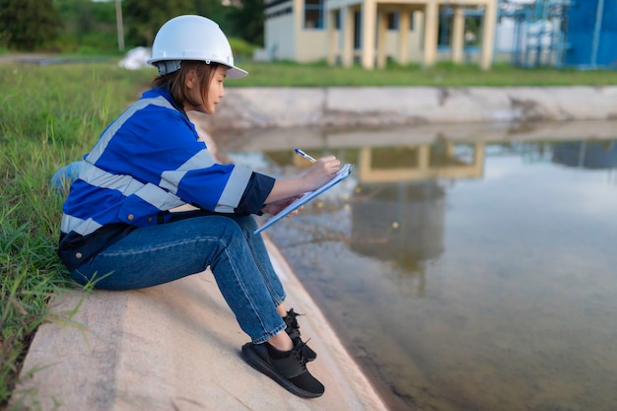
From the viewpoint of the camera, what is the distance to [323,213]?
5.06m

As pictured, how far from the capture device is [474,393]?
8.25 feet

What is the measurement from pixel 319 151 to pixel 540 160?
297cm

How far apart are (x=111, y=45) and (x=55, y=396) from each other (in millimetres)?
35828

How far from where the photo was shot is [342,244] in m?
4.32

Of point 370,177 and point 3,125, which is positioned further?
point 370,177

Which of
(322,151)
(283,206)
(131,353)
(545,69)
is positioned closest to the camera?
(131,353)

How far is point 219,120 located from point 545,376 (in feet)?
26.7

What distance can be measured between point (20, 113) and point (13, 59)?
6084mm

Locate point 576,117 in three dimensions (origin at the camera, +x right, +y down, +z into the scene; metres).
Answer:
(5.34, -1.75, 11.40)

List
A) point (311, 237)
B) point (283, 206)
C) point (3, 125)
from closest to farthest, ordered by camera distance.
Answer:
point (283, 206) → point (3, 125) → point (311, 237)

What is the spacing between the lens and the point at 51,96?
16.2 ft

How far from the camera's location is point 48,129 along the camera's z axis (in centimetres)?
391

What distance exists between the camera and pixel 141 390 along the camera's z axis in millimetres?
1609

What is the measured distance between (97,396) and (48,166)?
6.41 ft

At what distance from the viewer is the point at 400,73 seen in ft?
48.6

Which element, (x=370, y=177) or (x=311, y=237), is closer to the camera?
(x=311, y=237)

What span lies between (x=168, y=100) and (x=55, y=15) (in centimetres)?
711

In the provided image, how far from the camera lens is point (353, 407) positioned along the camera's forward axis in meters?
2.23

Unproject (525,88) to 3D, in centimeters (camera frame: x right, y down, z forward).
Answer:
(444, -239, 1166)

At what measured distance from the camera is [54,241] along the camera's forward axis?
2389mm

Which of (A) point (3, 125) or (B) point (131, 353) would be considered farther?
(A) point (3, 125)

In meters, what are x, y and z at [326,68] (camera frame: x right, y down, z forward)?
(0.54, -4.05, 16.89)
